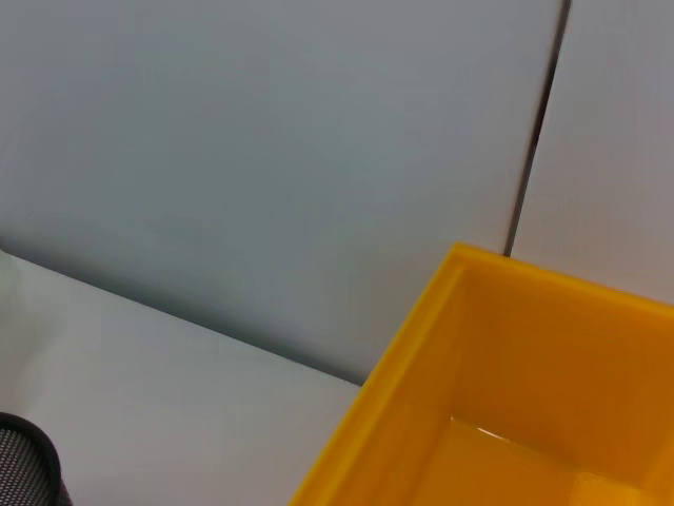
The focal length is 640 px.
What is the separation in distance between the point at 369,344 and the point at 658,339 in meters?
0.170

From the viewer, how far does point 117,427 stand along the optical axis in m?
0.369

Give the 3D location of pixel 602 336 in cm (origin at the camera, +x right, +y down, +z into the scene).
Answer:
(12.2, 3.9, 30.4)

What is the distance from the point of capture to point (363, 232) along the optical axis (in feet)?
1.162

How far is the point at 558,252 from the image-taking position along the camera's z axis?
0.308 m

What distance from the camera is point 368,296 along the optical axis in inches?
14.98

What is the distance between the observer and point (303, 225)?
1.218ft

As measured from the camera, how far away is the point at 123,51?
13.97 inches

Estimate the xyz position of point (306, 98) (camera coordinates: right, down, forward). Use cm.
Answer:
(-1.9, -7.9, 32.2)

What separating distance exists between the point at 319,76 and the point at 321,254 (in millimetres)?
109

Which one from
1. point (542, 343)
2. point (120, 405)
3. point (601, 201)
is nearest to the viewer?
point (601, 201)

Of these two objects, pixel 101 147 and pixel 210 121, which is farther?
pixel 101 147

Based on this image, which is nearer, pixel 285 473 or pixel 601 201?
pixel 601 201

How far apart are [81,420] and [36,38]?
22.5 cm

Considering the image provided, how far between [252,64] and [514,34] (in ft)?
0.435

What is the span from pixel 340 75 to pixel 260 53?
1.74 inches

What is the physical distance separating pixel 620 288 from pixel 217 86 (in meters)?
0.228

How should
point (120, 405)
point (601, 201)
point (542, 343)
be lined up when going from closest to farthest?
point (601, 201) → point (542, 343) → point (120, 405)

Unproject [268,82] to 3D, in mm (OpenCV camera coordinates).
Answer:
(-39, -88, 327)

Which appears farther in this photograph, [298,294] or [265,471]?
[298,294]

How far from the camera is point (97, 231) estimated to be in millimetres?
457

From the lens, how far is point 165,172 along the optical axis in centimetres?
39.4

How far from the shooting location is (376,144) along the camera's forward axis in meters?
0.319
